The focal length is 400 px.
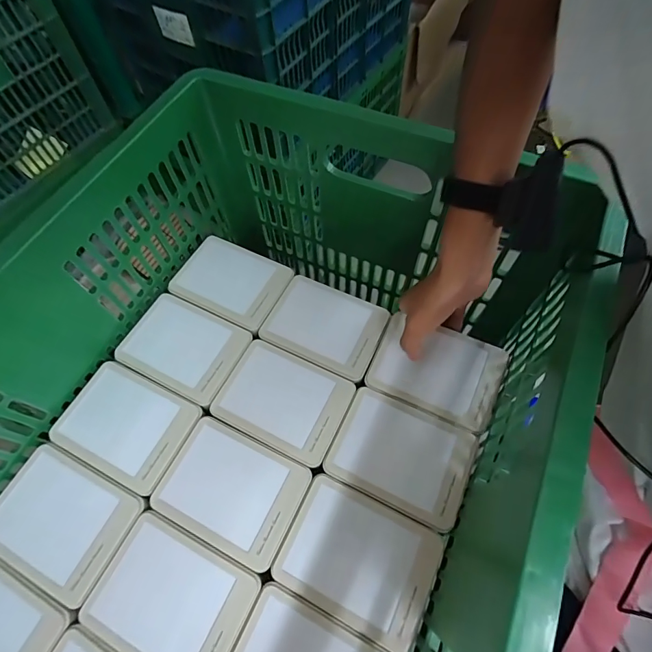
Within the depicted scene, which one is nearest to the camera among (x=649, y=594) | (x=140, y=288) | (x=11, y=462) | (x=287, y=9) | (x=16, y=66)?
(x=649, y=594)

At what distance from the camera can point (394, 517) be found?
1.277 feet

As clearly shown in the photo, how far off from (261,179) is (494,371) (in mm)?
382

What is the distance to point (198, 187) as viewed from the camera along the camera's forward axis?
1.689 feet

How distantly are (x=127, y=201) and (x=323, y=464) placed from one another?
35.1cm

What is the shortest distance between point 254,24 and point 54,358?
615mm

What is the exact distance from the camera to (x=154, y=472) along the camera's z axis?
1.365ft

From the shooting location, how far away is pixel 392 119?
40.0 centimetres

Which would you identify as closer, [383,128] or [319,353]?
[383,128]

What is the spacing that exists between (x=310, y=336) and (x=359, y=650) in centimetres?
30.5

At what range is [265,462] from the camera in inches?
16.44

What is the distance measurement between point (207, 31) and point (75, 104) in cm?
39.9

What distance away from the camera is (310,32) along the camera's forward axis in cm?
79.9

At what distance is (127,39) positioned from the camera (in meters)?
0.861

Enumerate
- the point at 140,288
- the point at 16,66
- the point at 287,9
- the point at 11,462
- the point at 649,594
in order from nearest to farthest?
the point at 649,594, the point at 11,462, the point at 140,288, the point at 287,9, the point at 16,66

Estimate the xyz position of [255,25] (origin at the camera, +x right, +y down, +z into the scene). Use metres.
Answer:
(-0.119, -0.505, 0.672)

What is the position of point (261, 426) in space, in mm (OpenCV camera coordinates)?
(-70, 110, 436)

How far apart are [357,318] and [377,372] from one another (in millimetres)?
73

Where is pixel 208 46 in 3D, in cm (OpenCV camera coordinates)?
(-22.2, -52.8, 75.3)

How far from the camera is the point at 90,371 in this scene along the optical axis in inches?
18.51

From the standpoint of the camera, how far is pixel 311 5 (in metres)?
0.773

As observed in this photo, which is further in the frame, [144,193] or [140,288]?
[140,288]

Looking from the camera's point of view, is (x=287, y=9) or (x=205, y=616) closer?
(x=205, y=616)
